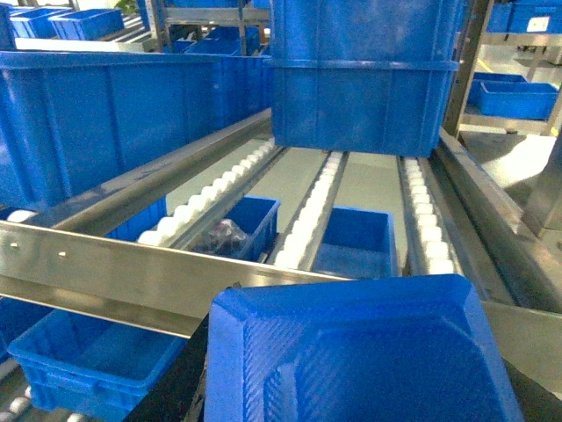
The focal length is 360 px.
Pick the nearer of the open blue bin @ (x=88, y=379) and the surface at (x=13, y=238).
The surface at (x=13, y=238)
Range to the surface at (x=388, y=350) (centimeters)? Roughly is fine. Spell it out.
Six centimetres
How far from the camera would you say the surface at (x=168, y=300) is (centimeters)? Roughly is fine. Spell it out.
Thirty-three centimetres
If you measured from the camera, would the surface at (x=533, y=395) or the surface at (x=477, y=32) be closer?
The surface at (x=533, y=395)
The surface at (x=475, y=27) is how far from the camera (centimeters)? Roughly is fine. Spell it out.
Eighty-two centimetres
